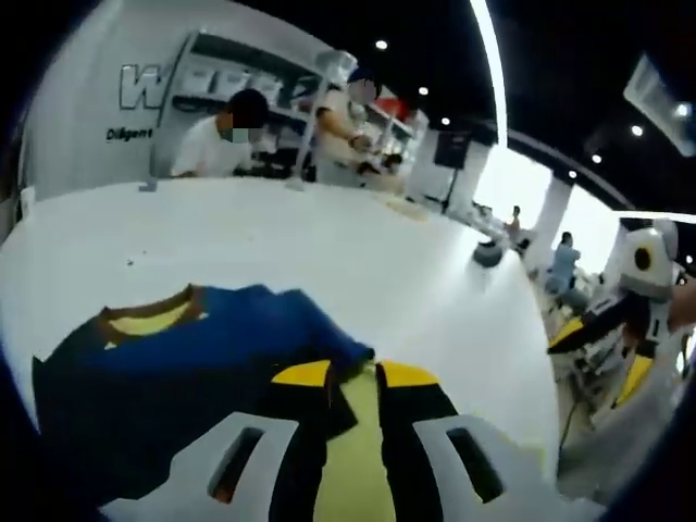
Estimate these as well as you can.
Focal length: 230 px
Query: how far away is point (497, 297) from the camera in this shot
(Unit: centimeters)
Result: 53.0 centimeters
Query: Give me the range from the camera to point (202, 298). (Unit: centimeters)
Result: 22.3 centimeters
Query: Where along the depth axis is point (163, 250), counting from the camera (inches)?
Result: 10.8 inches
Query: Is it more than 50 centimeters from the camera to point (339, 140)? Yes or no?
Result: Yes
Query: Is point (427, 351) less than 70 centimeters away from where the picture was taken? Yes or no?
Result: Yes
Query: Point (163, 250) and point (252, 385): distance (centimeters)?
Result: 27.6 centimeters
